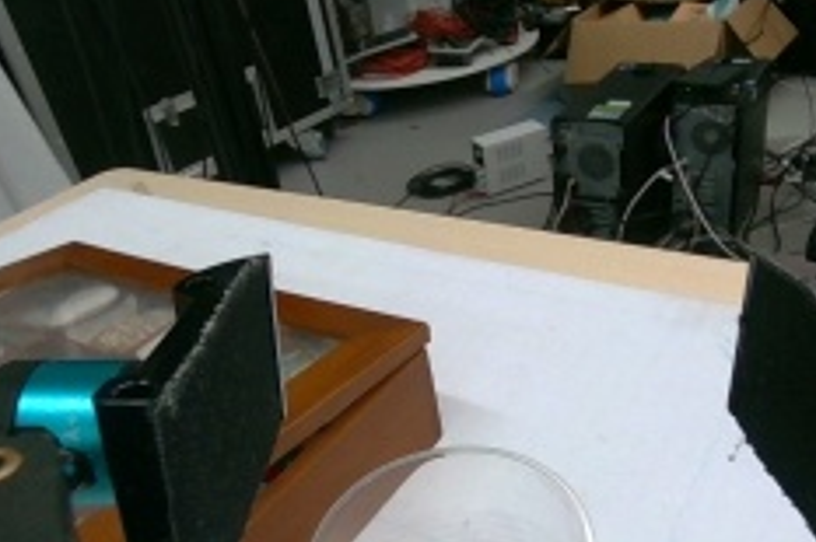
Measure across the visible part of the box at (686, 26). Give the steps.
Physical size: about 66.4 cm
Endpoints: (571, 42), (779, 14)
Apparent size = sqrt((779 - 571)^2 + (42 - 14)^2) = 210 px
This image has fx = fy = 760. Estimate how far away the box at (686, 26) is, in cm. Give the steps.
Depth = focal length * physical size / apparent size = 760 * 66.4 / 210 = 240.3 cm
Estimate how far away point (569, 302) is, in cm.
43.3
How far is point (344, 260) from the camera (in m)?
0.511
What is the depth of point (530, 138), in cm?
209.9
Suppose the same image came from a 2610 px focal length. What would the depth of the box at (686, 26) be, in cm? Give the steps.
Depth = focal length * physical size / apparent size = 2610 * 66.4 / 210 = 825.3 cm
